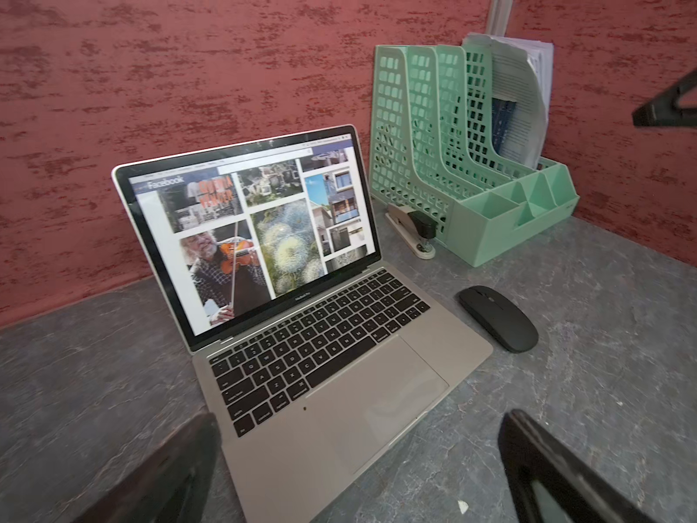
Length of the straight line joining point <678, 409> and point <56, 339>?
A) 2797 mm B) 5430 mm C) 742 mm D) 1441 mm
C)
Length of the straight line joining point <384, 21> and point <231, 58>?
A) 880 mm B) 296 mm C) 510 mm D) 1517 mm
B)
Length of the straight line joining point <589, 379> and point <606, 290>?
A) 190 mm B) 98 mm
A)
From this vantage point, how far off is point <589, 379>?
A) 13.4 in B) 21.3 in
A)
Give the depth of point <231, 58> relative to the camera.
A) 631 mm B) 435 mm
B)
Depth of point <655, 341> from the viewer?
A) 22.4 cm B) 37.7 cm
B)
